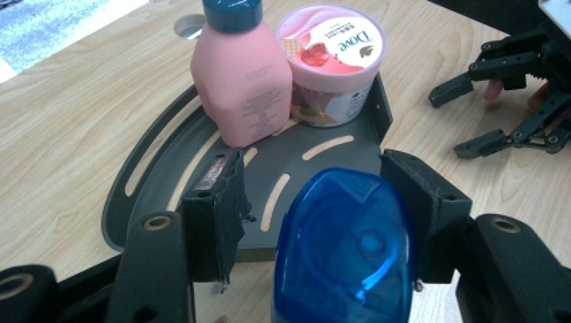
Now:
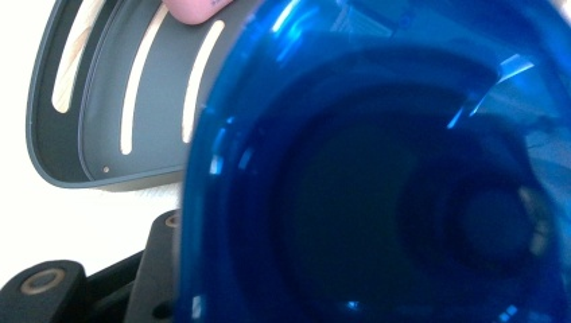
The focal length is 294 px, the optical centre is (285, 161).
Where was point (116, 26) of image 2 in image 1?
[180, 142]
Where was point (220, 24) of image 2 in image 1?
[254, 150]
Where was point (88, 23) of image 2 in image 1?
[162, 138]
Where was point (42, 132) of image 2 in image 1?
[112, 209]
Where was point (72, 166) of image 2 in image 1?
[122, 238]
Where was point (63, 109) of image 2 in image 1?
[129, 194]
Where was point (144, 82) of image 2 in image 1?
[191, 183]
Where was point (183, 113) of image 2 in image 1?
hidden
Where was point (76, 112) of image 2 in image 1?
[135, 198]
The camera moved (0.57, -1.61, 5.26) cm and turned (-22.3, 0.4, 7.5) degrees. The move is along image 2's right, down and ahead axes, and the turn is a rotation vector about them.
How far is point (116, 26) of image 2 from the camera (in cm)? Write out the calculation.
Same point in image 1: (180, 142)
Lens distortion: small
With the camera's turn undone = (180, 142) rotated by (22.3, -0.4, -7.5) degrees = (157, 34)
Parallax in x = 157 − 116 = 41 px
Pixels from centre = 157 − 285 = -128 px
Depth = (focal length × move right − pixels from centre × move ahead) ÷ parallax = (294 × 0.57 − (-128) × 5.26) ÷ 41 = (167.58 − (-673.28)) ÷ 41 = 840.86 ÷ 41 = 20.5 cm
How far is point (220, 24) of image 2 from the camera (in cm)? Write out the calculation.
Same point in image 1: (254, 150)
Lens distortion: small
With the camera's turn undone = (254, 150) rotated by (22.3, -0.4, -7.5) degrees = (240, 33)
Parallax in x = 240 − 220 = 20 px
Pixels from centre = 240 − 285 = -45 px
Depth = (focal length × move right − pixels from centre × move ahead) ÷ parallax = (294 × 0.57 − (-45) × 5.26) ÷ 20 = (167.58 − (-236.7)) ÷ 20 = 404.28 ÷ 20 = 20.2 cm
